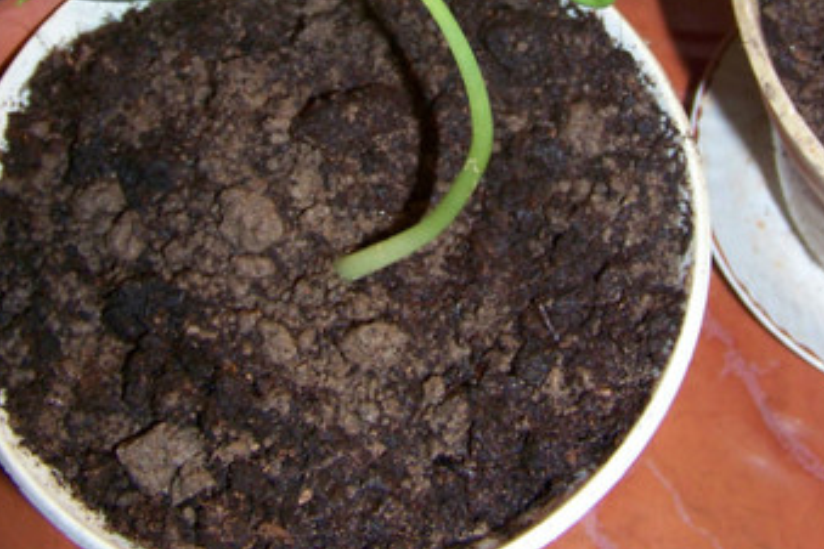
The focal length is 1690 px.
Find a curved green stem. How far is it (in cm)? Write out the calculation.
Position in the image: (472, 159)
Opposite edges: (407, 256), (450, 10)
Span in pixels = sqrt((450 - 407)^2 + (256 - 10)^2) = 250 px
Actual span: about 5.0 cm
Depth = focal length * actual span / span in pixels = 1690 * 5.0 / 250 = 33.8 cm
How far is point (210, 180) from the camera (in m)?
0.380
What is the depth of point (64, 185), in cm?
38.4
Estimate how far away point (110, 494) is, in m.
0.354
